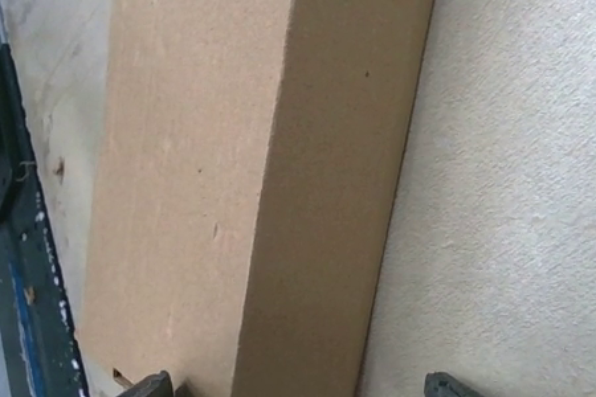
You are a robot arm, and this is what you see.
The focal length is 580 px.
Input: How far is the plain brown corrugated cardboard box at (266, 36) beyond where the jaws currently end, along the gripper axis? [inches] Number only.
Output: 1.7
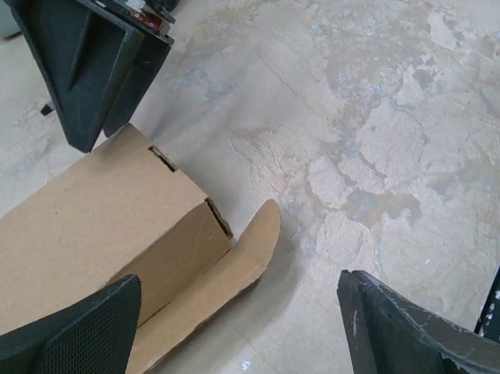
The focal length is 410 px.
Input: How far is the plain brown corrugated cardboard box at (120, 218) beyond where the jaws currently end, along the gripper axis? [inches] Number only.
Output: 2.7
